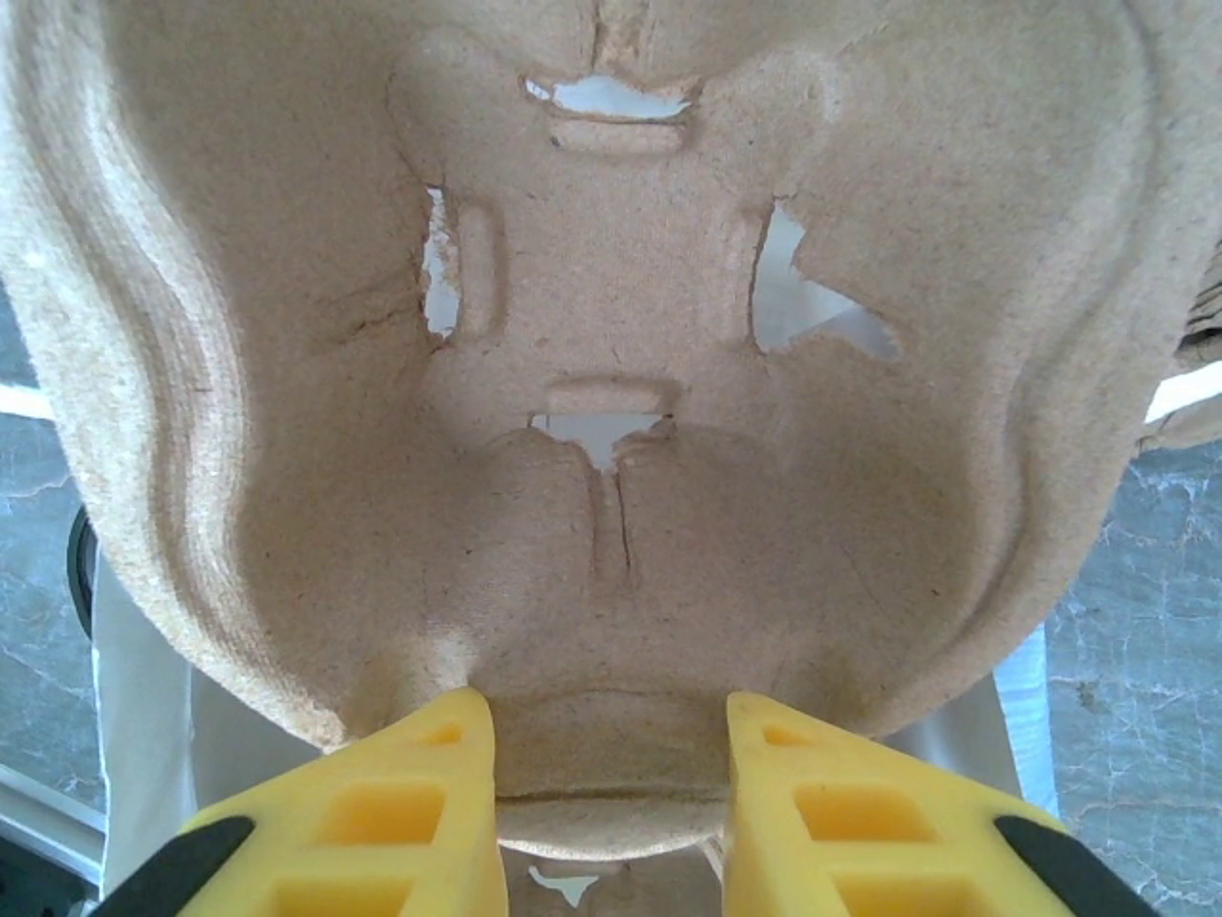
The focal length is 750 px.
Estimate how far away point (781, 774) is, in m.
0.071
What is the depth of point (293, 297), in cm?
7.9
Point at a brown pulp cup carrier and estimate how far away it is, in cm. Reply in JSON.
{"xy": [611, 344], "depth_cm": 11.5}
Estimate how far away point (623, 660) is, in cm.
9.7
